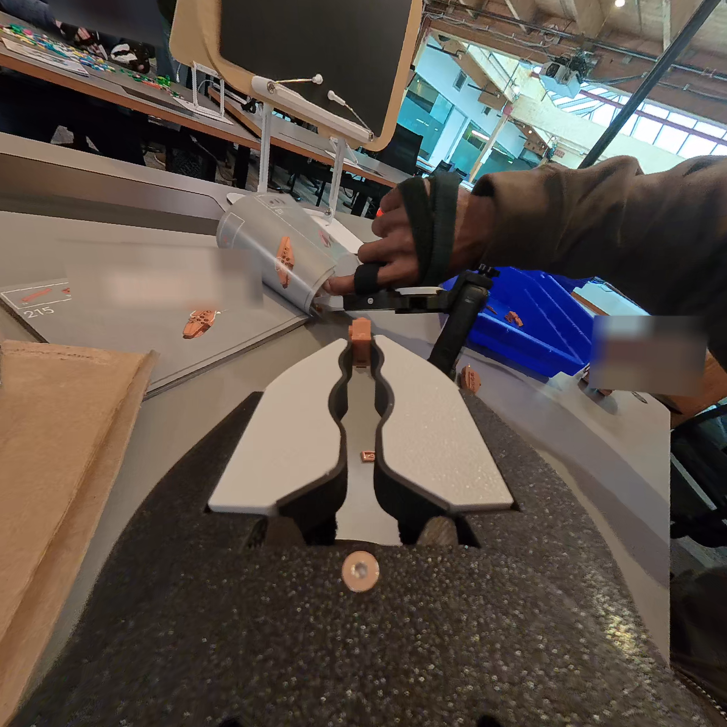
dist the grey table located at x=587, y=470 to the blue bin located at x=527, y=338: 18.4 centimeters
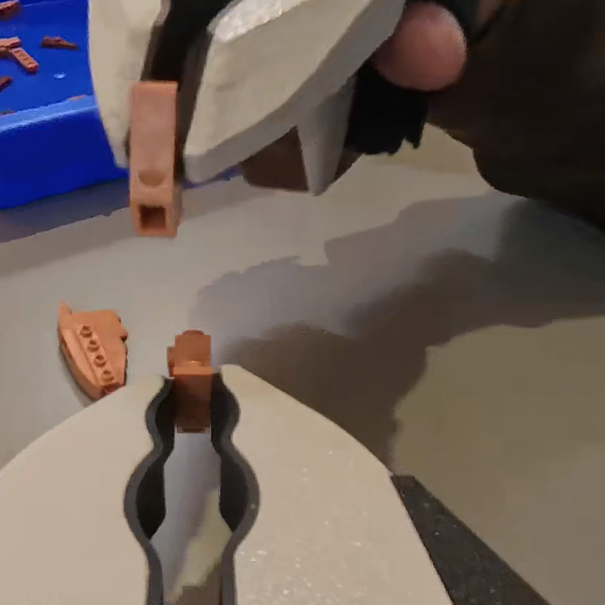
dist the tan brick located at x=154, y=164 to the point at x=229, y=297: 18.7 centimeters
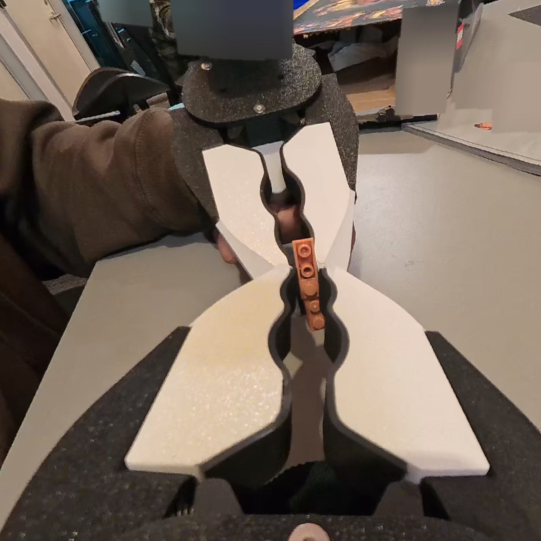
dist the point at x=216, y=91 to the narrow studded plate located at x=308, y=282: 11.7 centimeters
